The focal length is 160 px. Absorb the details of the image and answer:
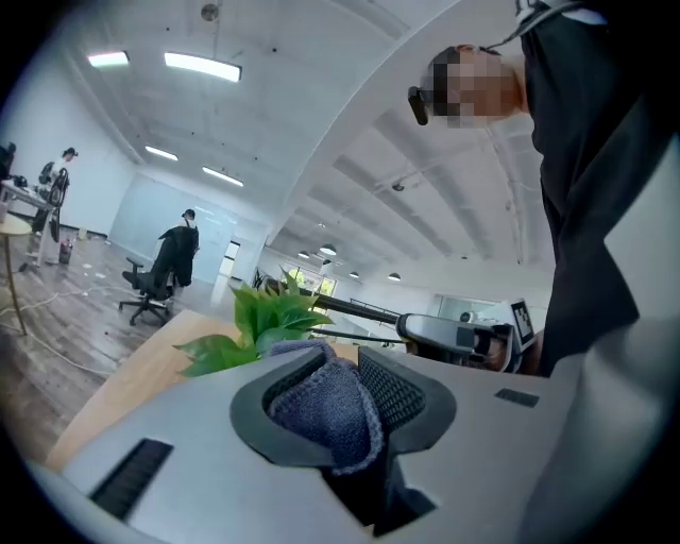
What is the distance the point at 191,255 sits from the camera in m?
1.445

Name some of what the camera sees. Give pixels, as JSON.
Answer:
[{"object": "blue-grey cloth", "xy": [319, 408]}]
